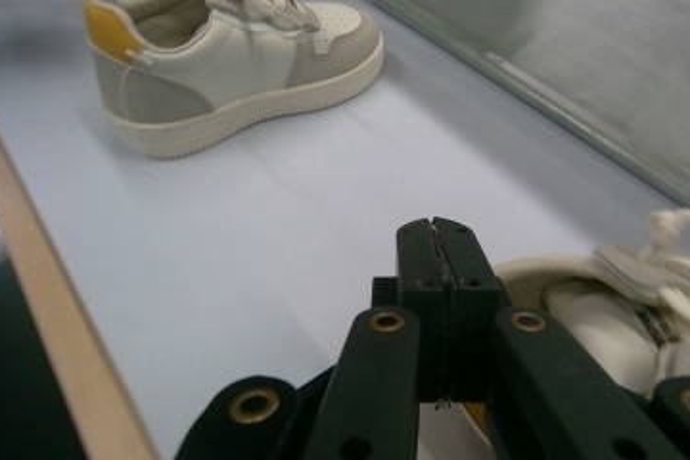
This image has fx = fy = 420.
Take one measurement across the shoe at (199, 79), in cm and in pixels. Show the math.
True size ≈ 14.4 cm
Endpoints: (98, 79), (374, 79)
Size in pixels = 374 - 98 = 276 px
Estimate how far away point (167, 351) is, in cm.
16.0
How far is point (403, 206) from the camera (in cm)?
21.1
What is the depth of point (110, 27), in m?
0.173
